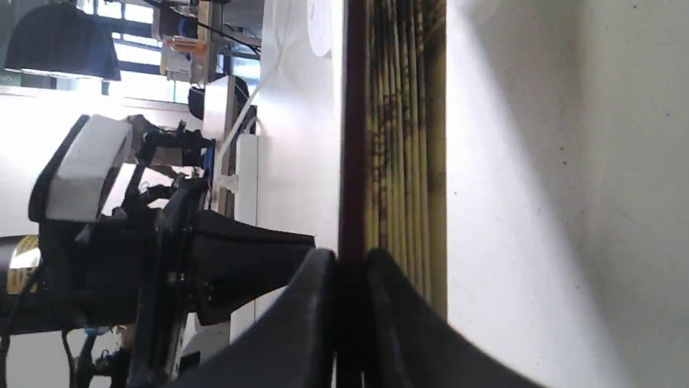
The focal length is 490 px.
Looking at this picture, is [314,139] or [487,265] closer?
[487,265]

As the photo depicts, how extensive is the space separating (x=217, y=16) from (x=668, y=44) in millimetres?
2945

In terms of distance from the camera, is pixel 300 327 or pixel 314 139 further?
pixel 314 139

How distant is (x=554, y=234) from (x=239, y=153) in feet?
2.450

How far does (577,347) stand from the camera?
178 millimetres

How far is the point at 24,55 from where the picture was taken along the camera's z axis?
324.1 cm

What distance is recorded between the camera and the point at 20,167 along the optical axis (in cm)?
375.4

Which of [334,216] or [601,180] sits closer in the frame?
[601,180]

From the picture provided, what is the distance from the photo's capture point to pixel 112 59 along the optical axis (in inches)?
136.87

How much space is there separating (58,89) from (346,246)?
14.608 feet

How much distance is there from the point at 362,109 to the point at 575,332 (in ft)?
0.402

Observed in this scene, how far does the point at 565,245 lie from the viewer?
0.605 feet

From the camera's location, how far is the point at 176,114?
4134mm

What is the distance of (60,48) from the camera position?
3.241 meters

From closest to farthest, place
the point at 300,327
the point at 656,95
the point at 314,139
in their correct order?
the point at 300,327 → the point at 656,95 → the point at 314,139

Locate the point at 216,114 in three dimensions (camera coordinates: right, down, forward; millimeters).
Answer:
(-583, -213, 2116)

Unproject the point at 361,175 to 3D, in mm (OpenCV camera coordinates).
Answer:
(3, 3, 118)

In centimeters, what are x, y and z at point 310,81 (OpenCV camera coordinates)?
(-4.6, -9.4, 55.6)

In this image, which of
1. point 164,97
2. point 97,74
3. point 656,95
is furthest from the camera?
point 164,97

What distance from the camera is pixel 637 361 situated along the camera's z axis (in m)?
0.155

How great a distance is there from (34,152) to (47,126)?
0.722 feet

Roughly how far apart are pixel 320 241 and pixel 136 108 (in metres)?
3.968

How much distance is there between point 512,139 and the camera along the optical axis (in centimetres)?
21.5
